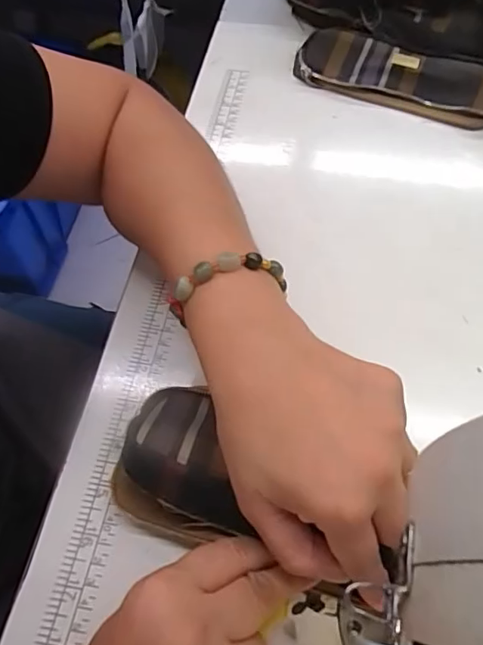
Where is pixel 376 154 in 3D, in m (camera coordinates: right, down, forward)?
(0.123, -0.152, 0.435)

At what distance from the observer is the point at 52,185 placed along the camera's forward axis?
0.330m

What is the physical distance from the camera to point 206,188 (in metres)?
0.296

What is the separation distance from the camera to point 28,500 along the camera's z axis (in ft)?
1.366

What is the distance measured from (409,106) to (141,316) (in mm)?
302

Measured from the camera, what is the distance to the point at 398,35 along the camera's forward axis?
1.464 ft

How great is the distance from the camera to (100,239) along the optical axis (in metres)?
0.804

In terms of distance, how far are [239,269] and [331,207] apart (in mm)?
240

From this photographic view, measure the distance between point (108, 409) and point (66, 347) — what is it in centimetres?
13.6

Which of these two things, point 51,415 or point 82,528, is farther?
point 51,415

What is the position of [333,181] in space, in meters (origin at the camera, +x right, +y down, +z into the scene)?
(0.087, -0.132, 0.453)

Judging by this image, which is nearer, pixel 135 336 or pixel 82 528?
pixel 82 528

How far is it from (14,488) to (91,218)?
48.4 centimetres

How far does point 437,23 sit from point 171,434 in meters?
0.438

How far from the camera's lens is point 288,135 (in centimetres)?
43.7

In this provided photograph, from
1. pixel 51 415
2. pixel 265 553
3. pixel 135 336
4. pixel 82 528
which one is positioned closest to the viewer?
pixel 265 553

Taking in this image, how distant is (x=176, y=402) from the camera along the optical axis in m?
0.298

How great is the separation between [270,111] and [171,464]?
32.2cm

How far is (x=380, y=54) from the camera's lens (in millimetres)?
436

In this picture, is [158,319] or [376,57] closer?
[158,319]

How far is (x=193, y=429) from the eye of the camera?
28.0 cm

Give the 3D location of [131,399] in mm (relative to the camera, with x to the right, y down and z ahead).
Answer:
(-69, 48, 318)

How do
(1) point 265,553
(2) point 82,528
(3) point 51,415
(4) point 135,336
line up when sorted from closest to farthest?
(1) point 265,553 → (2) point 82,528 → (4) point 135,336 → (3) point 51,415
